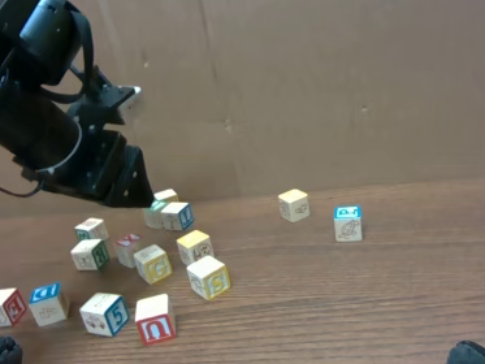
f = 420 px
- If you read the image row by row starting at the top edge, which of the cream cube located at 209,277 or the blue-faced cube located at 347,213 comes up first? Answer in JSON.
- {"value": "the blue-faced cube"}
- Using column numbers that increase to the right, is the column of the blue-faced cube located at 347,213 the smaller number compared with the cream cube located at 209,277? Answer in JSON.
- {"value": "no"}
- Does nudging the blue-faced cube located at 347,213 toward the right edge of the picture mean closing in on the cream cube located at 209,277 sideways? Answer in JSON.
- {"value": "no"}
